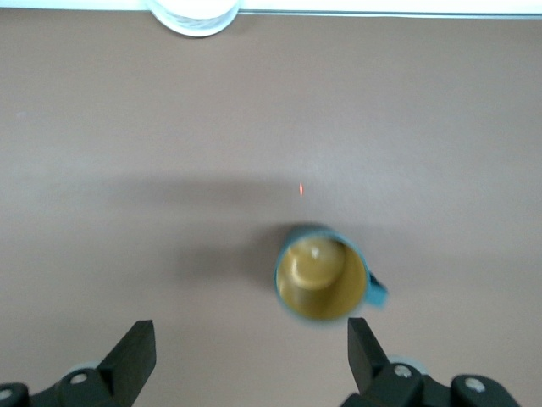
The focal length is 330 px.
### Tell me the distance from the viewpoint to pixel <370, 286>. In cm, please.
32.6 cm.

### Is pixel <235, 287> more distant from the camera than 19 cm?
Yes.

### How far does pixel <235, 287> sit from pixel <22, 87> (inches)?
13.6 in.

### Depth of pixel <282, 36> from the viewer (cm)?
36.9 cm.

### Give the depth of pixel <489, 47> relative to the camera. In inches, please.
14.1 in.

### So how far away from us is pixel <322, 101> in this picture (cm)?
36.9 cm.

